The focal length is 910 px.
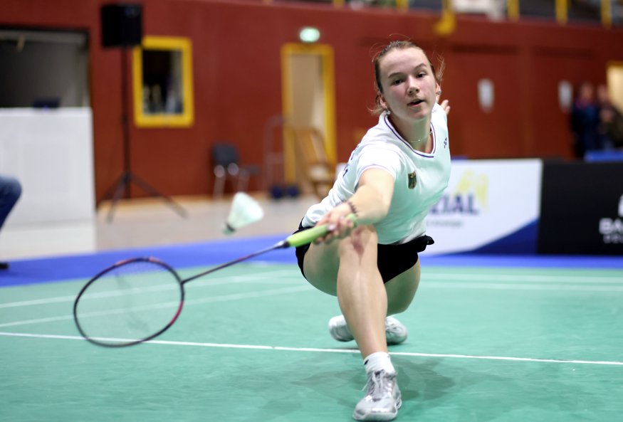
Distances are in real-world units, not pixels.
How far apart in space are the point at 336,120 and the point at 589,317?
13.4m

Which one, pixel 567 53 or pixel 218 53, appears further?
pixel 567 53

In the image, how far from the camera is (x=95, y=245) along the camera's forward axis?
8.89 meters

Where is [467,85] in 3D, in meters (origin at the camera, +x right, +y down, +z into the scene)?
(3.40, -2.73, 19.91)

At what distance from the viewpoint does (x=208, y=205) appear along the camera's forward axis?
14.8 meters

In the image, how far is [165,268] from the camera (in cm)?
337

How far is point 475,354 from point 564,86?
1905cm

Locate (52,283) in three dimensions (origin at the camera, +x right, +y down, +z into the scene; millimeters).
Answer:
(-1849, 518, 6520)

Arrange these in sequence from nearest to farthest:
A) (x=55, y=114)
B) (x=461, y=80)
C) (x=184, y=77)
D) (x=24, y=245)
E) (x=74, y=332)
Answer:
(x=74, y=332), (x=24, y=245), (x=55, y=114), (x=184, y=77), (x=461, y=80)

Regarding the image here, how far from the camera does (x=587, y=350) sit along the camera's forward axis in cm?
393

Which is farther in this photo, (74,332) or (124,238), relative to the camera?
(124,238)

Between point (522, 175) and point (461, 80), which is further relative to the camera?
point (461, 80)

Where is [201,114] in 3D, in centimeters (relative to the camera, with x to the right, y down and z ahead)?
(-194, -170, 1606)

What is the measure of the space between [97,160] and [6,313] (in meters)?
9.70

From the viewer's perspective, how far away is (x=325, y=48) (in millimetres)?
17781

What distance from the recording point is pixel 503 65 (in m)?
20.6

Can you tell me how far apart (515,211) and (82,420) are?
5.11m

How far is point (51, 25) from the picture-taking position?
14273 mm

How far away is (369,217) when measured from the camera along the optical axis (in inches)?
111

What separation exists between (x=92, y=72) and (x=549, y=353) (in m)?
12.0

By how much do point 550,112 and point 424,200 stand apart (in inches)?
759

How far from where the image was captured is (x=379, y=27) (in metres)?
18.5

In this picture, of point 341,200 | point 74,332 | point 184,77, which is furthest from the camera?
point 184,77
